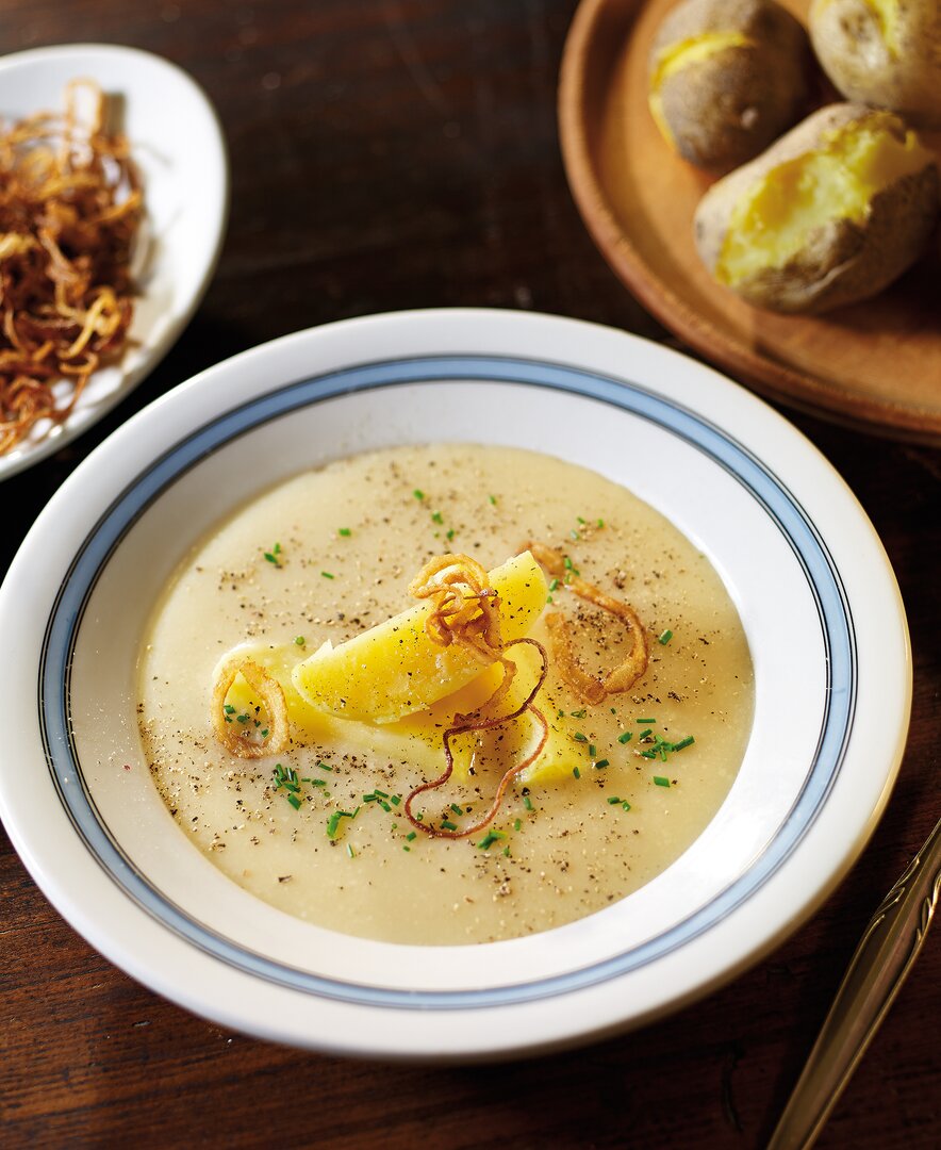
Which is farther out, the spot at pixel <53, 866> or the spot at pixel <258, 380>?
The spot at pixel <258, 380> is deeper.
How distant is the spot at pixel <258, 380> from the yellow potato slice at <411, 656>? Measure in inches. Roughly is fine.
The distance is about 4 in.
So how far away from us is the creamy potato soup at <415, 693> in this picture? Measure in inches. Roughly is fine.
The camera is 17 in from the creamy potato soup at <415, 693>.
What's the distance to the yellow potato slice at <411, 656> from the camera position? Measure in inches. Roughly is fine.
It's about 17 in away.
Where along the depth axis is the spot at pixel <416, 340>, counting from the camera? Measure in inches. Roughly is fine.
Roughly 19 in from the viewpoint.
